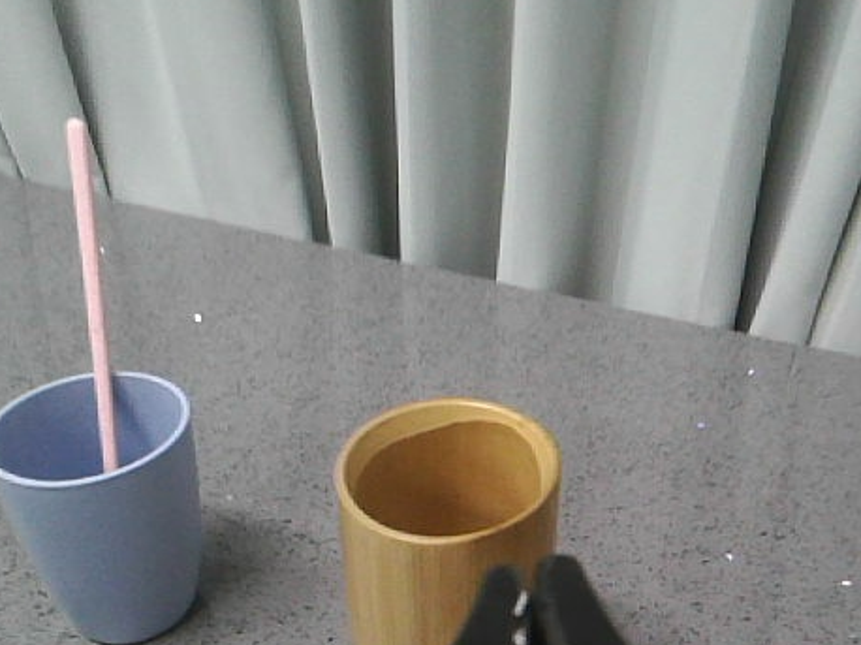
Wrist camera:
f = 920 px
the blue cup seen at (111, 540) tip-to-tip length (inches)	4.7
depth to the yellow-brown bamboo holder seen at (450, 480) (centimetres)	37.7
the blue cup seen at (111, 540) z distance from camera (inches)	14.5
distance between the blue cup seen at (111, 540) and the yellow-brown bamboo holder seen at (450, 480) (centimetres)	13.5
